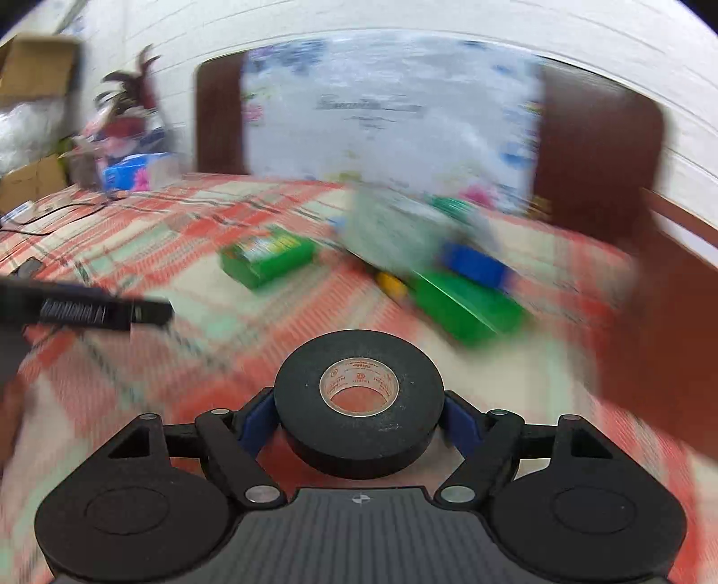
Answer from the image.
Query: Of the plaid cloth at <225, 345> and the black tape roll at <375, 444>, which sits deeper in the scene?
Result: The plaid cloth
Query: Any idea how wide the black tape roll at <375, 444> is?
Result: 5.6cm
